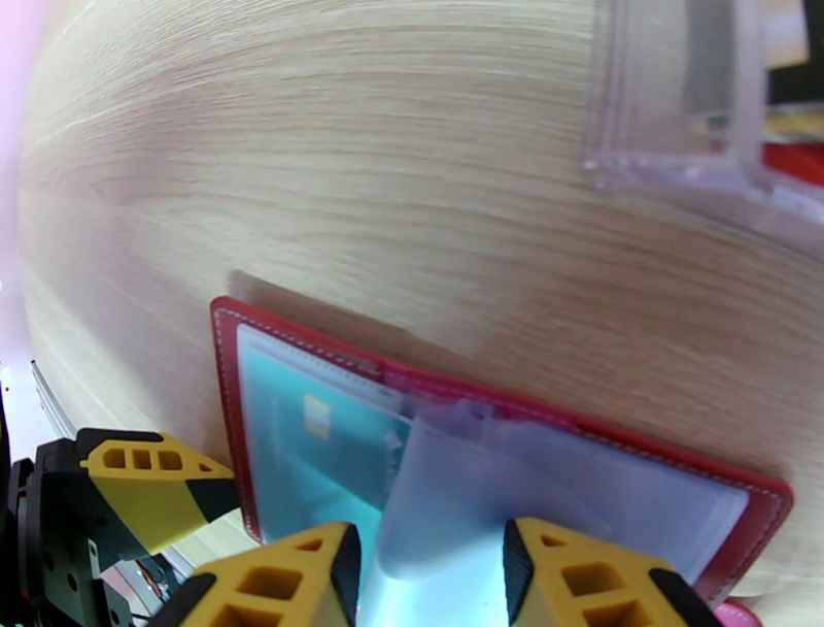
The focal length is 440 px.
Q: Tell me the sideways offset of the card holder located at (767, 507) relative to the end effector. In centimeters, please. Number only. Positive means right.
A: +7.3
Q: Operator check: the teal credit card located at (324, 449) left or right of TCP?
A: left
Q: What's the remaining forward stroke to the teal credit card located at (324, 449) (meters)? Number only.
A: 0.023
